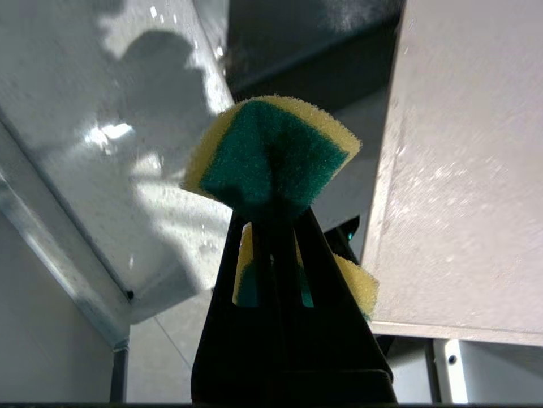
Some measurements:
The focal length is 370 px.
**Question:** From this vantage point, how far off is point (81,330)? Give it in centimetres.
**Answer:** 25.2

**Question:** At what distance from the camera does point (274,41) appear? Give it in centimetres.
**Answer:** 47.1

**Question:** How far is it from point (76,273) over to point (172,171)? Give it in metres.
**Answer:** 0.105

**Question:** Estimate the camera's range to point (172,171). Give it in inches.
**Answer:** 11.5

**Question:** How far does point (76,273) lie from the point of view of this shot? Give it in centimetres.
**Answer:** 25.6

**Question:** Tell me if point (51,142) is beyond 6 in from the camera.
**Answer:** yes

